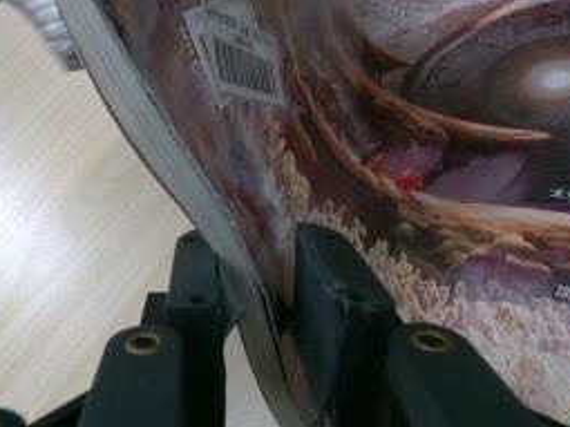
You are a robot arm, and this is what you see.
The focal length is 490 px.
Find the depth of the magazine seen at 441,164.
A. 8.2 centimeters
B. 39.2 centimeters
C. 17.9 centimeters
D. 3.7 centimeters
C
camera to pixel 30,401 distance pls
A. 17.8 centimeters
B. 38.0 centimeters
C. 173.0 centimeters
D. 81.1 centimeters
A
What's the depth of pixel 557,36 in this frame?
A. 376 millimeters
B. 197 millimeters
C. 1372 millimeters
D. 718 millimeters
B
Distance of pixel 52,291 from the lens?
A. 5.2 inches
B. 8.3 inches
B
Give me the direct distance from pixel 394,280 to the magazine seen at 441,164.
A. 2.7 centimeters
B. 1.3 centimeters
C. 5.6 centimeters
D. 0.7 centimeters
C
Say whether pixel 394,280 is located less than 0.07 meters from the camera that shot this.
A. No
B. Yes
A
